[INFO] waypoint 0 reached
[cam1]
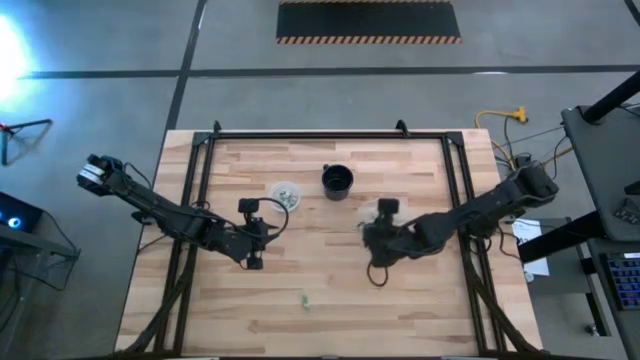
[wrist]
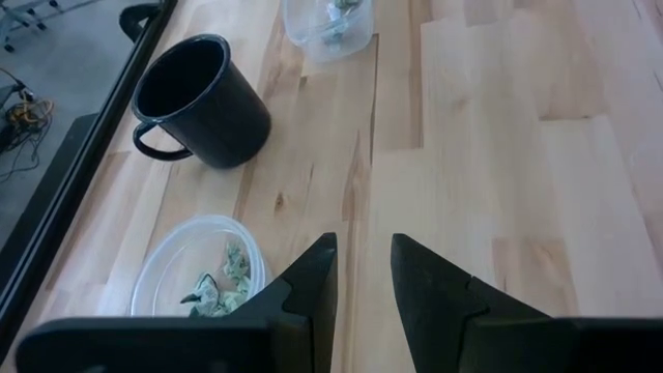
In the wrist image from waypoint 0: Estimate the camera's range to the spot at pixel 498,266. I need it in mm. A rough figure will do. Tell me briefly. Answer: Maybe 220 millimeters.
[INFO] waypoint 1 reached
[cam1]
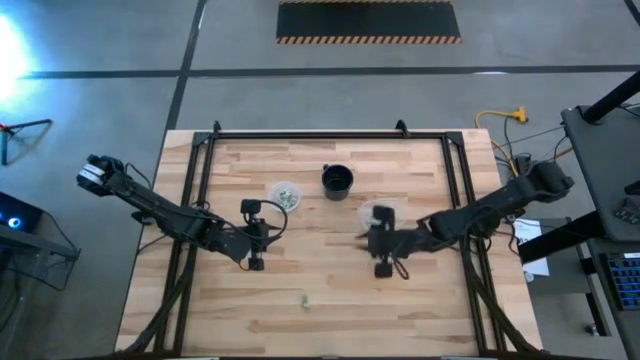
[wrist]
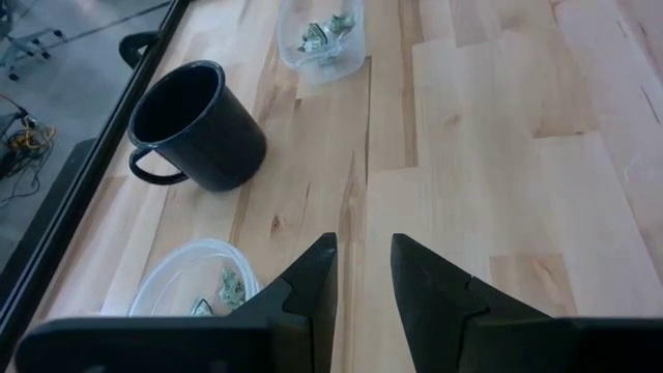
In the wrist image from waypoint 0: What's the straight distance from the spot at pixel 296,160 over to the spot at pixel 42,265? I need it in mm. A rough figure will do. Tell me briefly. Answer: Roughly 308 millimeters in a straight line.
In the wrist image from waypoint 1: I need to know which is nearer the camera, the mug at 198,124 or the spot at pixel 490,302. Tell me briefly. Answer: Should be the spot at pixel 490,302.
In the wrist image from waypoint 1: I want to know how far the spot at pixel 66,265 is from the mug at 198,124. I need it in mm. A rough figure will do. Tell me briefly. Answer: That's roughly 257 millimeters.
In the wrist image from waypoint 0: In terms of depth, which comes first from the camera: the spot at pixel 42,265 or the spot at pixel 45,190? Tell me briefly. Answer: That would be the spot at pixel 42,265.
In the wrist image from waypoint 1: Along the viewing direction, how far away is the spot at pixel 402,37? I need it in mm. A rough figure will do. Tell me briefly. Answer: Maybe 369 millimeters.
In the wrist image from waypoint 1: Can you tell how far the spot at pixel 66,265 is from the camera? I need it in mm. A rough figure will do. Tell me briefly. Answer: About 374 millimeters from the camera.
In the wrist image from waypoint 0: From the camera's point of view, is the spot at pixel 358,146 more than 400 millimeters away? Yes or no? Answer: No.
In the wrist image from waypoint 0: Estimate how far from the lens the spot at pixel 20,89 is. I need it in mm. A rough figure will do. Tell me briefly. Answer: Close to 2412 millimeters.
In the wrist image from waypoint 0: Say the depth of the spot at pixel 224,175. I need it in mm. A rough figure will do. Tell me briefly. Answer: Somewhere near 344 millimeters.
